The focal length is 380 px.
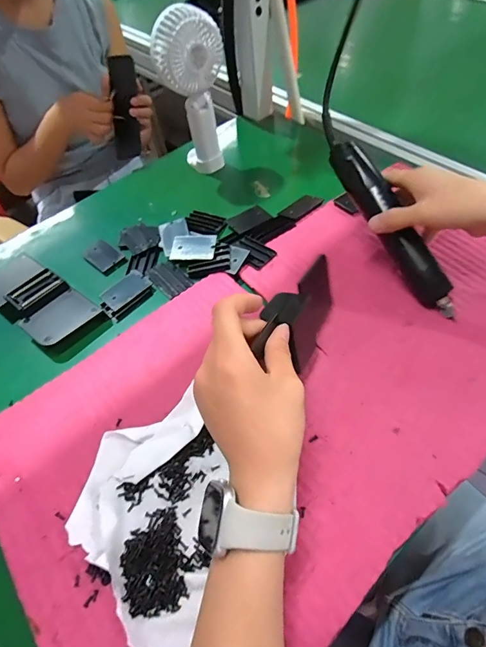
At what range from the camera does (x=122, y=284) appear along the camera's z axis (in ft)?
1.508

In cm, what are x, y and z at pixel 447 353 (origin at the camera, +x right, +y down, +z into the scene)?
(19.7, 2.9, 36.2)

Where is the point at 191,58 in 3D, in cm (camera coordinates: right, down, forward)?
(-6.1, -31.7, 46.8)

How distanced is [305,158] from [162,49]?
25.4 centimetres

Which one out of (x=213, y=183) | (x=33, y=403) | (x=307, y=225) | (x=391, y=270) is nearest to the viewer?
(x=33, y=403)

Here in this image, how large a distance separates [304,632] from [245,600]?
2.71 inches

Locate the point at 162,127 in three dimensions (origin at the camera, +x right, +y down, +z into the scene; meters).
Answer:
(-0.252, -0.615, 1.219)

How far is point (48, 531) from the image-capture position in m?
0.309

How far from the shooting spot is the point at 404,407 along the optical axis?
335 millimetres

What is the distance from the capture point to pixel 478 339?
0.365m

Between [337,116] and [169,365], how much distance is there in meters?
0.523

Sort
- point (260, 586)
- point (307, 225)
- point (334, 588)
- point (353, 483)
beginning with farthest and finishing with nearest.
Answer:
1. point (307, 225)
2. point (353, 483)
3. point (334, 588)
4. point (260, 586)

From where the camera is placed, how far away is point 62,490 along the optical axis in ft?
1.073

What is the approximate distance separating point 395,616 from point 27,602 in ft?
1.252

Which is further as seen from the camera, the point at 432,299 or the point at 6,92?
the point at 6,92

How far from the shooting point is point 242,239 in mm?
482

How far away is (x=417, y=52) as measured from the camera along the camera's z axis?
1.155 m

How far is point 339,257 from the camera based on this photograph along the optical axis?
0.440m

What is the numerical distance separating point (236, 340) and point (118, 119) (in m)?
0.646

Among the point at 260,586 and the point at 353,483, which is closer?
the point at 260,586

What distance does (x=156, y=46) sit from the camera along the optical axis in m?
0.454

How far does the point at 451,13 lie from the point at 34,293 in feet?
3.980

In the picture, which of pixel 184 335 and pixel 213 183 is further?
pixel 213 183
